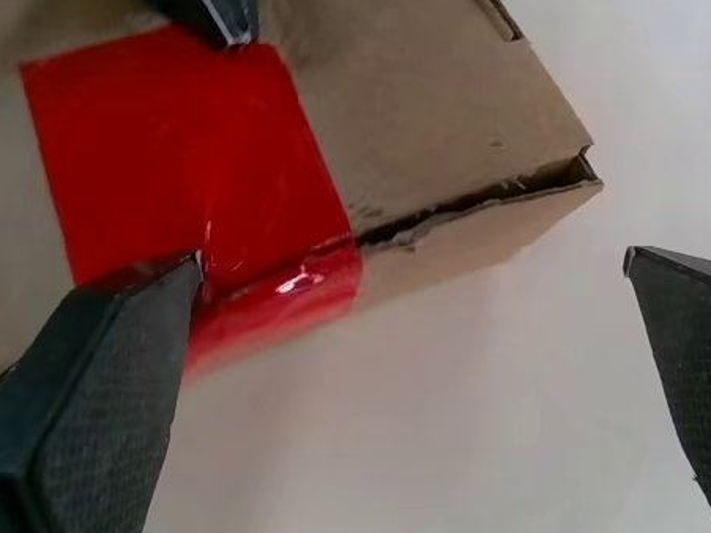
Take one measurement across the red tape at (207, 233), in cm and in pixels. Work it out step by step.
Actual size ≈ 6.5 cm
Edge pixels: (151, 32), (240, 351)
Size in the image = √((240 − 151)² + (351 − 32)²) = 331 px
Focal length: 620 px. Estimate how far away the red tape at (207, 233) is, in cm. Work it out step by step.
Distance = focal length × actual size / size in the image = 620 × 6.5 / 331 = 12.2 cm
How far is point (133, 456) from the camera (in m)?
0.073
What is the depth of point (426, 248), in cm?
12.4
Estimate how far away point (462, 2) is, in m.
0.131
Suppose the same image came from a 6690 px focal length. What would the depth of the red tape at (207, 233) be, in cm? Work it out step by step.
Distance = focal length × actual size / size in the image = 6690 × 6.5 / 331 = 131.4 cm
